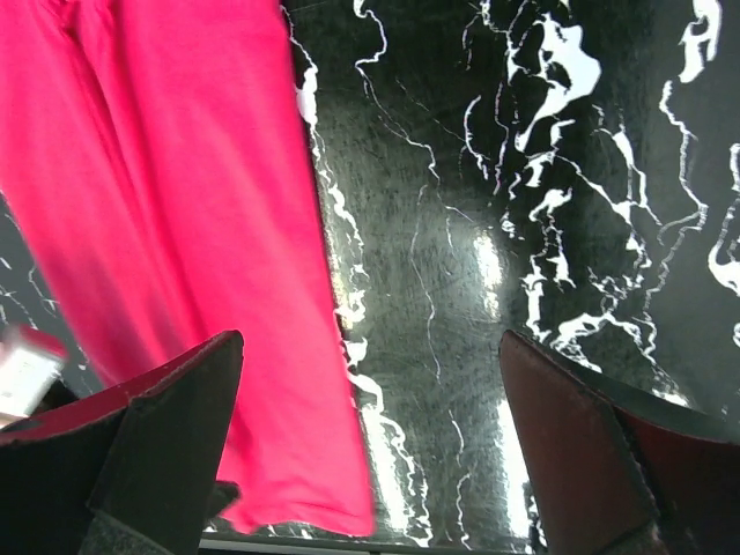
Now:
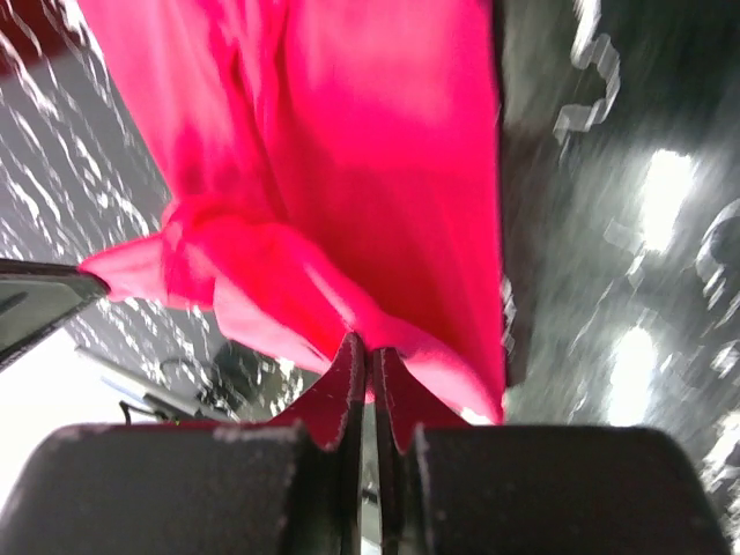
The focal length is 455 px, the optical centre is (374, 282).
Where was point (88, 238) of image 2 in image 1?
out of view
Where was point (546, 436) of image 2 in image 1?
on the gripper
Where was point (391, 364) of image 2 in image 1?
on the gripper
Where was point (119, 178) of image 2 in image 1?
out of view
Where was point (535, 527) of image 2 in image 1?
on the gripper
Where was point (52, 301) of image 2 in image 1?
out of view
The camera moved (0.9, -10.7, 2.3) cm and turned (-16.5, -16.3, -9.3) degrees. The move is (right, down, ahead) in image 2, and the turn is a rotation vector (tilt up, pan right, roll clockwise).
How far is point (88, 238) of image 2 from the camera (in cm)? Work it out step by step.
Same point in image 1: out of view, so can't triangulate
Depth by eye ≈ 43.2 cm
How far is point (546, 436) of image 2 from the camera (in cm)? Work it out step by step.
Same point in image 1: it moves with the camera, so can't triangulate
Depth by eye ≈ 3.4 cm
